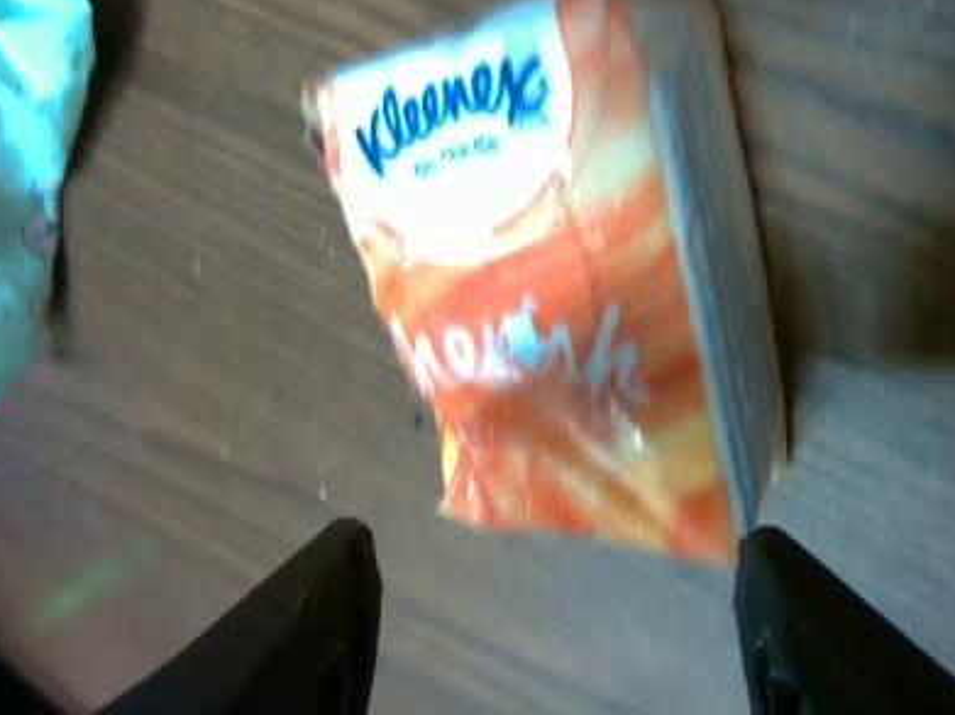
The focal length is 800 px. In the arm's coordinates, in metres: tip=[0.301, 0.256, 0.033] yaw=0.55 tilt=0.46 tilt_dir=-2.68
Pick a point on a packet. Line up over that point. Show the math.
Packet: at (526, 142)
Where the gripper would land: (595, 518)
Offset right in the picture ≈ -0.011 m
Offset up in the picture ≈ 0.048 m
Picture right, in the arm's axes = (cos(yaw), sin(yaw)) = (cos(0.55), sin(0.55)) = (0.853, 0.523)
Picture up, in the arm's axes = (-sin(yaw), cos(yaw)) = (-0.523, 0.853)
Move = offset right × picture right + offset up × picture up = -0.011 × (0.853, 0.523) + 0.048 × (-0.523, 0.853) = (-0.034, 0.035) m
Goal = tip + move = (0.301, 0.256) + (-0.034, 0.035) = (0.267, 0.291) m
Distance to move = √((-0.034)² + 0.035²) = 0.049 m
Lined up already (within 0.02 m)? 0.049 ≥ 0.02, so no
